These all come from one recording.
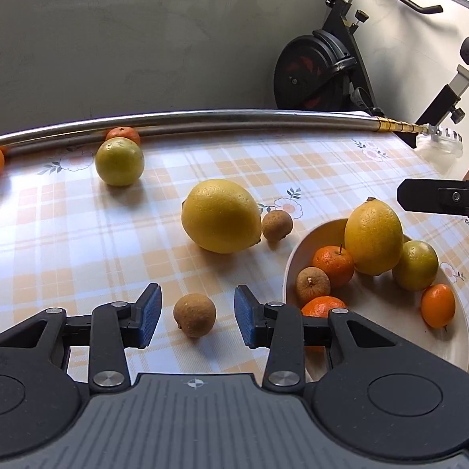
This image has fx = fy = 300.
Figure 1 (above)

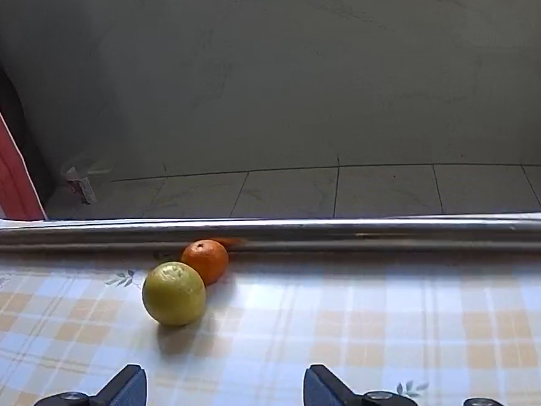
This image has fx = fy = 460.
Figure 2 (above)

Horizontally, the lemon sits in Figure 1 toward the right.
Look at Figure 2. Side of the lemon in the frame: left.
